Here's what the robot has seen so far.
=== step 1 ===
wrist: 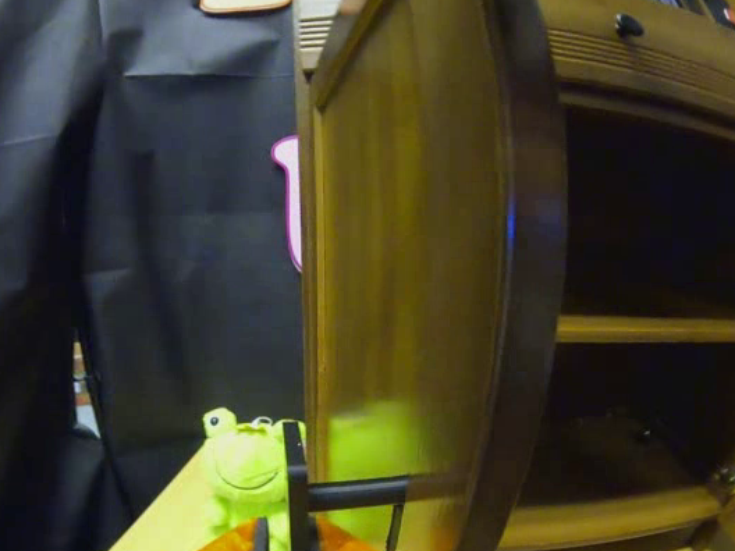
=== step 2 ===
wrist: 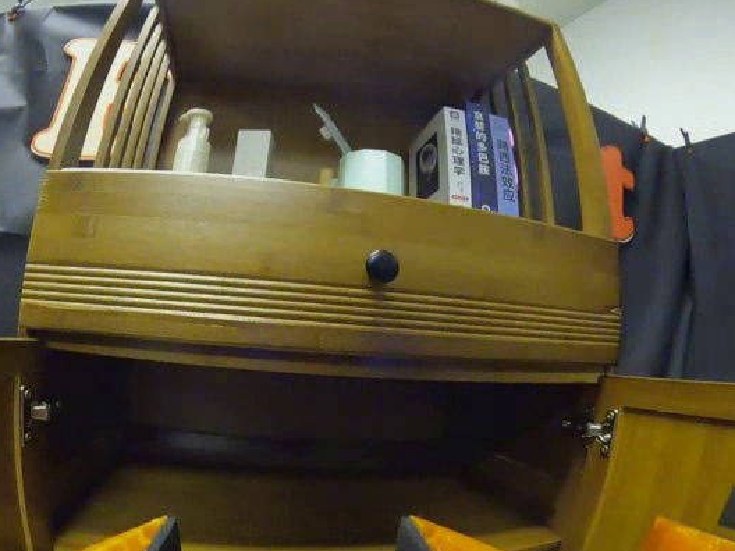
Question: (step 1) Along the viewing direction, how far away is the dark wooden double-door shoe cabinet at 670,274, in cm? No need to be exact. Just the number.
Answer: 59

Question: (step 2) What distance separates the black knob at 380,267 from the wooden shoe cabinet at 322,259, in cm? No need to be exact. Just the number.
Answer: 4

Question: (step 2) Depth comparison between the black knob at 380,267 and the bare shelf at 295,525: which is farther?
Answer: bare shelf

